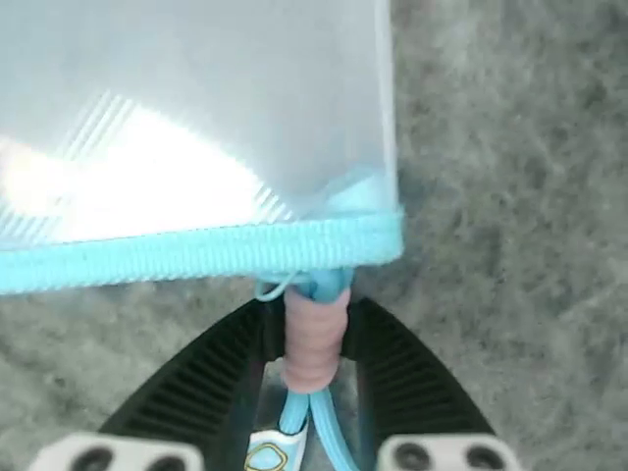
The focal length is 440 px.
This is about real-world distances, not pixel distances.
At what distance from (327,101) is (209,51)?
0.03m

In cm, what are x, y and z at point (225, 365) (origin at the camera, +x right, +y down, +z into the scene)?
(-2.2, 2.9, 9.9)

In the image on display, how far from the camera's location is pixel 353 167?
0.358ft

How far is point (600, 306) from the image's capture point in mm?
127

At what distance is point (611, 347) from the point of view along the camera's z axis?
0.428ft

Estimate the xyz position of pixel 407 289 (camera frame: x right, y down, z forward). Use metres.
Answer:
(0.024, 0.015, 0.123)

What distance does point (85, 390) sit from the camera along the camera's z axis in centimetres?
12.8

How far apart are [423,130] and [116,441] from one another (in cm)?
9.4

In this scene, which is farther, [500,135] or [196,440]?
[500,135]

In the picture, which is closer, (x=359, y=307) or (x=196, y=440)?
(x=196, y=440)

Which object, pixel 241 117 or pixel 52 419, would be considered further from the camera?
pixel 52 419

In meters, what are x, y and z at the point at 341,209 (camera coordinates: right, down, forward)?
(0.005, -0.007, 0.109)

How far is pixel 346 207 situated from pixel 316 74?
33mm

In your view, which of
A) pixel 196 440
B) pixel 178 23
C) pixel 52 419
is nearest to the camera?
pixel 196 440

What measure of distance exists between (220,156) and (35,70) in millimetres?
49

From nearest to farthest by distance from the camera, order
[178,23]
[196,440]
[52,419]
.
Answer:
[196,440] → [178,23] → [52,419]

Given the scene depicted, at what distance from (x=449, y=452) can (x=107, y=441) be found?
57 millimetres

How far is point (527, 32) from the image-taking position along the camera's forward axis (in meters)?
0.11

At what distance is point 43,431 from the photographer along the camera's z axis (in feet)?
0.43

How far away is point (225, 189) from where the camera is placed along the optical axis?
0.353 feet

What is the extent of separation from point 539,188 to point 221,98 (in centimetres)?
8.5

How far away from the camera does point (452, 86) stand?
0.11 meters

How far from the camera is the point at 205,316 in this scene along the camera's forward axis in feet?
0.40
